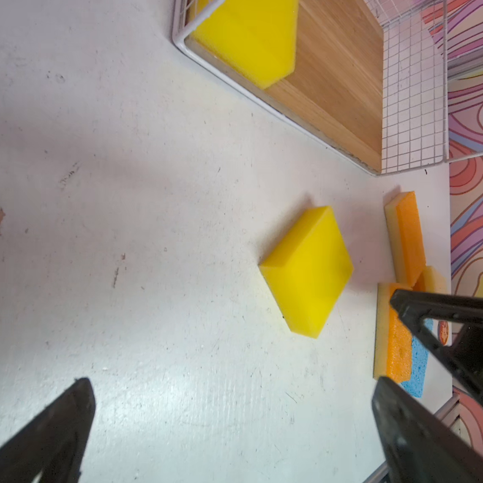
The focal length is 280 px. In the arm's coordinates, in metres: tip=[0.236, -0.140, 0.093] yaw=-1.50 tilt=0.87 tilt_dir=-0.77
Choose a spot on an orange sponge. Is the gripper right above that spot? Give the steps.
Orange sponge: at (392, 343)
Where the gripper would land: (127, 341)
Offset right in the picture: about 0.323 m
Offset up in the picture: about -0.059 m
Picture right, in the arm's axes = (cos(yaw), sin(yaw)) = (cos(-1.50), sin(-1.50)) = (0.071, -0.997)
Picture up, in the arm's axes = (-sin(yaw), cos(yaw)) = (0.997, 0.071)
Move = offset right * picture right + offset up * picture up = 0.323 * (0.071, -0.997) + (-0.059) * (0.997, 0.071) = (-0.036, -0.326) m
New position = tip + move = (0.236, -0.140) + (-0.036, -0.326) = (0.200, -0.466) m
Distance to move = sqrt((-0.036)^2 + (-0.326)^2) = 0.328 m
Lined up (within 0.02 m)? 0.328 >= 0.02, so no
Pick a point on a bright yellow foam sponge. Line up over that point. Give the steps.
Bright yellow foam sponge: at (307, 269)
Where the gripper would land: (127, 341)
Offset right in the picture: about 0.135 m
Offset up in the picture: about 0.033 m
Picture right, in the arm's axes = (cos(yaw), sin(yaw)) = (cos(-1.50), sin(-1.50)) = (0.071, -0.997)
Picture up, in the arm's axes = (-sin(yaw), cos(yaw)) = (0.997, 0.071)
Move = offset right * picture right + offset up * picture up = 0.135 * (0.071, -0.997) + 0.033 * (0.997, 0.071) = (0.042, -0.132) m
New position = tip + move = (0.236, -0.140) + (0.042, -0.132) = (0.278, -0.272) m
Distance to move = sqrt(0.042^2 + (-0.132)^2) = 0.139 m
Lined up before the move (within 0.02 m)? 0.139 >= 0.02, so no
